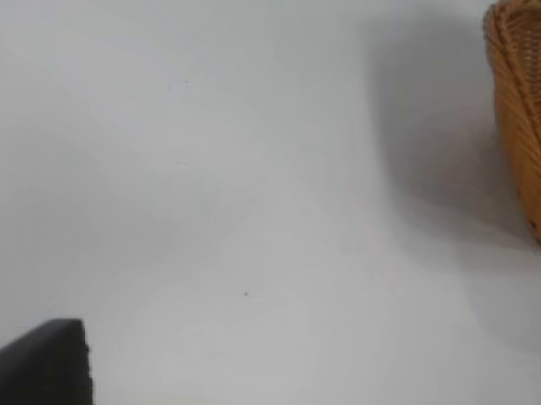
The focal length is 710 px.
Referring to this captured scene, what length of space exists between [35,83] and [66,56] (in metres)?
0.04

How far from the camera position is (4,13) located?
0.59 meters

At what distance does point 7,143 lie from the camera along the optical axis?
0.50 metres

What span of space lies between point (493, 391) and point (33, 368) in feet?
1.08

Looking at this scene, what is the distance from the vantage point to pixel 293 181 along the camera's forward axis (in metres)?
0.48

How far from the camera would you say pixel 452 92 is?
1.788ft

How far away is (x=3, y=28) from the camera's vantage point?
57.9cm

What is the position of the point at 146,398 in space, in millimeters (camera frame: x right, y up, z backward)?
(-65, -104, -380)

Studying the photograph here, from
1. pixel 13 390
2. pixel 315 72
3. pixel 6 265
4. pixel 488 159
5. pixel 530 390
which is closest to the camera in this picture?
pixel 13 390

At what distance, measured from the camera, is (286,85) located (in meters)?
0.55

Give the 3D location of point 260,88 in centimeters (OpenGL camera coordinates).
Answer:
(-0.7, 8.6, -54.1)

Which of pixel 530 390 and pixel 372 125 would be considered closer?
pixel 530 390

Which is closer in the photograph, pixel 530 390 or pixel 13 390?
pixel 13 390

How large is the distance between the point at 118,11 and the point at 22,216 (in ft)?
0.71

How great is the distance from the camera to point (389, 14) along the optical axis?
608 mm

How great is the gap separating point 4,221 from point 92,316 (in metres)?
0.09

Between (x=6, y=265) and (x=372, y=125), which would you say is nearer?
(x=6, y=265)

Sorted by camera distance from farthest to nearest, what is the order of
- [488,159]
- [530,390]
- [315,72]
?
1. [315,72]
2. [488,159]
3. [530,390]

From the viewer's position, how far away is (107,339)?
1.320 ft

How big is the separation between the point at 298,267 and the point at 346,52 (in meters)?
0.22

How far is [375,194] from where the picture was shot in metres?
0.47

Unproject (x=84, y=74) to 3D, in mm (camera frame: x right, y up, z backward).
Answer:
(-138, 95, -547)

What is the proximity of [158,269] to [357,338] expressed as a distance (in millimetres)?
126
